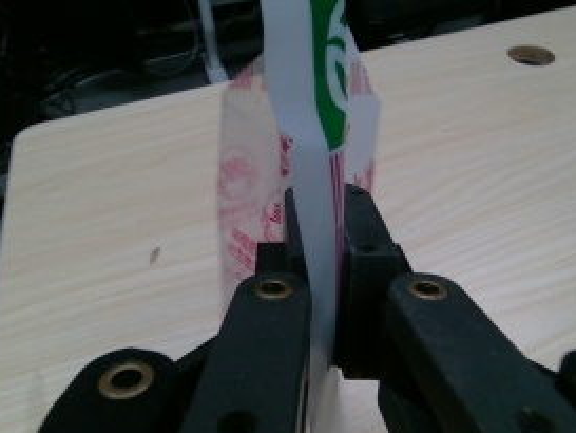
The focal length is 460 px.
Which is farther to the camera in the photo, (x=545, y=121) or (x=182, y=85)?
(x=182, y=85)

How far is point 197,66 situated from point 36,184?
5.199 ft

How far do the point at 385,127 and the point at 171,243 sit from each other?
0.726ft

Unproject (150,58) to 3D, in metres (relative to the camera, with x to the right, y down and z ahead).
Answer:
(-0.576, -0.665, 1.930)

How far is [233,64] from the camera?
1.83 m

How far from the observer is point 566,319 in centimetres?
27.9

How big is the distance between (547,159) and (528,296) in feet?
0.50

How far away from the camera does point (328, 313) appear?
85mm

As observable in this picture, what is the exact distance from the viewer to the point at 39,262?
0.33 meters

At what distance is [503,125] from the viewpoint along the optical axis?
1.377 ft

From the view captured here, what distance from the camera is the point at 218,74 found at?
1716 mm

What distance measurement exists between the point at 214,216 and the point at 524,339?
0.23 metres

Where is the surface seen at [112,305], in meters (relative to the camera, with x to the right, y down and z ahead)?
(-0.116, 0.059, 0.304)

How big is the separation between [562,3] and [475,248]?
1.09m

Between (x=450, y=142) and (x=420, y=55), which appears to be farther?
(x=420, y=55)

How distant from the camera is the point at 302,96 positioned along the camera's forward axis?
72 millimetres

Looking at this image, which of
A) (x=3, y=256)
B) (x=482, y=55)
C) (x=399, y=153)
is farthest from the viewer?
(x=482, y=55)

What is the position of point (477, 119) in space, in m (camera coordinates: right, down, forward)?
(0.179, -0.091, 0.428)

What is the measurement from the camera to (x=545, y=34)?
1.781 ft

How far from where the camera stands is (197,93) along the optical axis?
48.2 cm

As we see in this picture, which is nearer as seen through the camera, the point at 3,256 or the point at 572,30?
the point at 3,256

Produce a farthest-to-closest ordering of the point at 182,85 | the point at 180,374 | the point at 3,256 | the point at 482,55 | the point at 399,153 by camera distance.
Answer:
1. the point at 182,85
2. the point at 482,55
3. the point at 399,153
4. the point at 3,256
5. the point at 180,374

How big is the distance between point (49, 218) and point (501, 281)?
338 mm
